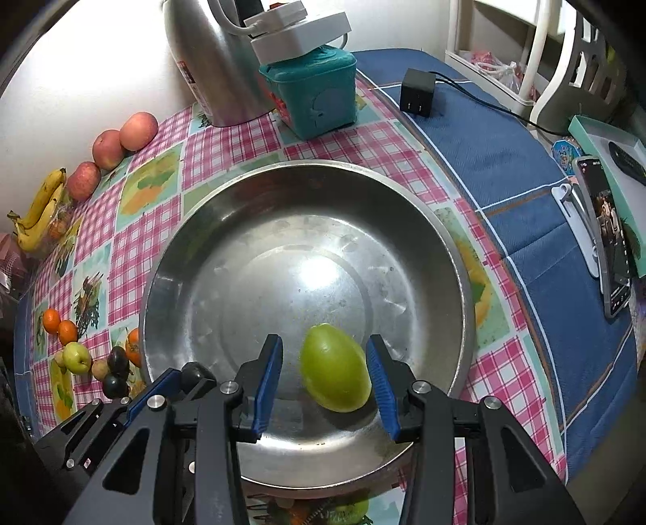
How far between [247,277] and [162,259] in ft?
0.244

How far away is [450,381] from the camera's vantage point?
0.116m

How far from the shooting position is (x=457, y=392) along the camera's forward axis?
0.366 feet

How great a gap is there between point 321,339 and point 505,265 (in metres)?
0.160

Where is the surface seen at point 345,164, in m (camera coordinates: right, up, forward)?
(0.018, 0.085, 0.172)

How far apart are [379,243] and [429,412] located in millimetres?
136

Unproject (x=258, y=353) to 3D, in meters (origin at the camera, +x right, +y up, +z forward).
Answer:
(-0.046, -0.054, 0.169)

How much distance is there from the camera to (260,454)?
0.436 ft

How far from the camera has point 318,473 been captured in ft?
0.380

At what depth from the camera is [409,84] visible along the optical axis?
20.0 centimetres

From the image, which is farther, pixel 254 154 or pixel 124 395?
pixel 254 154

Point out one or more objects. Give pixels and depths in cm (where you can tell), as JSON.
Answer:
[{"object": "charger", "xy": [418, 97], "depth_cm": 20.7}, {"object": "green fruit", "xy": [335, 370], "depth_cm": 11.7}, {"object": "phone", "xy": [610, 238]}, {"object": "large steel basin", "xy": [162, 259], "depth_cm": 17.1}]

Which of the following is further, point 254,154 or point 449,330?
point 254,154

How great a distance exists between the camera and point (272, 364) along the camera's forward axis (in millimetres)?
97

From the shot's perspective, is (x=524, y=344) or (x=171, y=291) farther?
(x=171, y=291)

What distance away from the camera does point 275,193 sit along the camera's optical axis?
0.192 metres

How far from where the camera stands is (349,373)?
118mm

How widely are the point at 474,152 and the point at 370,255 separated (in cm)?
17.4
